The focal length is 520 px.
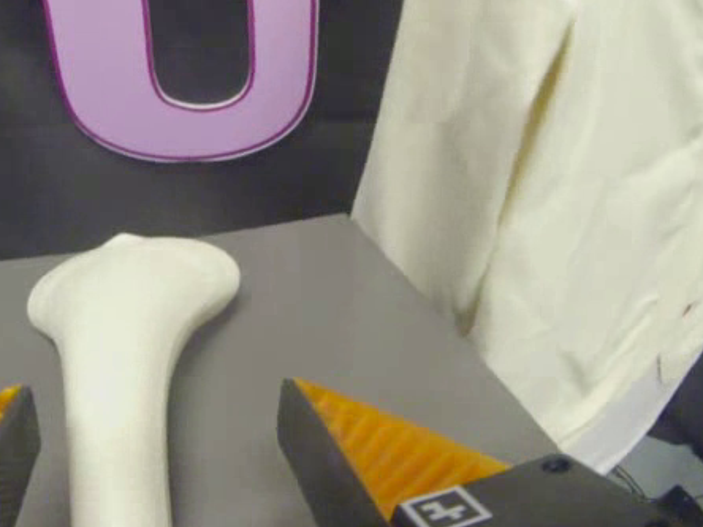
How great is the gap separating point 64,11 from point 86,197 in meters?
0.239

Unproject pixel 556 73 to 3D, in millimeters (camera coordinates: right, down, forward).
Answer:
(99, -87, 207)

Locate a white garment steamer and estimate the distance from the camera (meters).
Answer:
(125, 432), 0.169 meters

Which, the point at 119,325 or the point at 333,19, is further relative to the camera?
the point at 333,19

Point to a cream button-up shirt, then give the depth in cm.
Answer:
(586, 83), 21.5 cm

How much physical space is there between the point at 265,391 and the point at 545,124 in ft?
0.632

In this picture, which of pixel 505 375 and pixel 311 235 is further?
pixel 311 235

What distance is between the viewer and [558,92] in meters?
0.214

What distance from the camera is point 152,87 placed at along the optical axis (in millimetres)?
470

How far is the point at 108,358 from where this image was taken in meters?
0.192

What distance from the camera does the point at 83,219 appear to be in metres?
0.531

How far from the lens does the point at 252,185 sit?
0.588 m

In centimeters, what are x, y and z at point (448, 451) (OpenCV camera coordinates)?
(2.7, 5.2, 12.0)

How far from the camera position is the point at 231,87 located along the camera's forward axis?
504 mm

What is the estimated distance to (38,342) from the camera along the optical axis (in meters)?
0.244

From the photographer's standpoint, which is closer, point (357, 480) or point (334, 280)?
point (357, 480)

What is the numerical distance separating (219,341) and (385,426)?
15.8 cm

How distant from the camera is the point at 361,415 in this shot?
0.455 ft

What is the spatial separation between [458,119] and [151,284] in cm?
17.5
